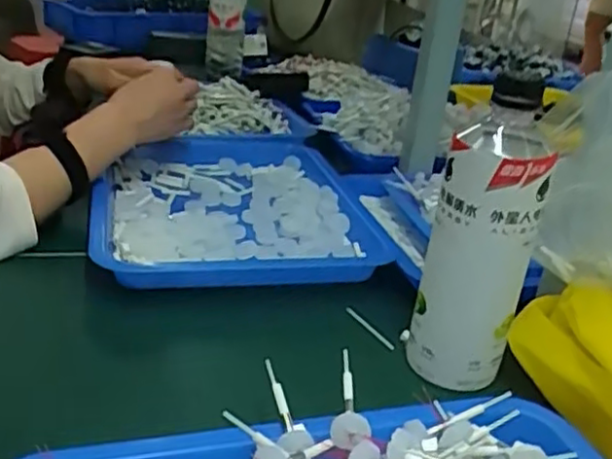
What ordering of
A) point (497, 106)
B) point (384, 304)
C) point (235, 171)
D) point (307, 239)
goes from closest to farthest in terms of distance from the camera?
1. point (497, 106)
2. point (384, 304)
3. point (307, 239)
4. point (235, 171)

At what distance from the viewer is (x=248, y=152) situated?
0.843 meters

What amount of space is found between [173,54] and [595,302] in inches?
44.35

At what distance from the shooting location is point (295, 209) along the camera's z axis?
732mm

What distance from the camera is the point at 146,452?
0.355 metres

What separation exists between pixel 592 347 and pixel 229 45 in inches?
35.78

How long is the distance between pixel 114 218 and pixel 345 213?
0.745 feet

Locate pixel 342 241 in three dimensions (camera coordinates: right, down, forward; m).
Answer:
(0.035, 0.012, 0.662)

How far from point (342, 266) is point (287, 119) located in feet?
1.583

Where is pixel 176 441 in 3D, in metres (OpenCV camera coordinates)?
(-0.069, 0.112, 0.364)

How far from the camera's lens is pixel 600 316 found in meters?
0.450

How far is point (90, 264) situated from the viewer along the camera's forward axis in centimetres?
54.9

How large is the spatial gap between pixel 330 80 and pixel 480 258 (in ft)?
2.657

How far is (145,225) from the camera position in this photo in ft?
2.092

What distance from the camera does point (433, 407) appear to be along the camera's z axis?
1.379 ft

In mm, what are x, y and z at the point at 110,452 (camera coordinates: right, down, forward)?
(-100, 114, 352)

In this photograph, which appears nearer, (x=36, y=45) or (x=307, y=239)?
(x=307, y=239)

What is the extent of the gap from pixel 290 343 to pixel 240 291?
0.078 m

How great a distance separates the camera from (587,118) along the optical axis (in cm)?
47.3

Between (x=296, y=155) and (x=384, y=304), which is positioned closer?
(x=384, y=304)

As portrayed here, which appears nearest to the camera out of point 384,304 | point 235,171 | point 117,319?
point 117,319

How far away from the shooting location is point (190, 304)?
1.816ft

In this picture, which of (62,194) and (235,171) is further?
(235,171)
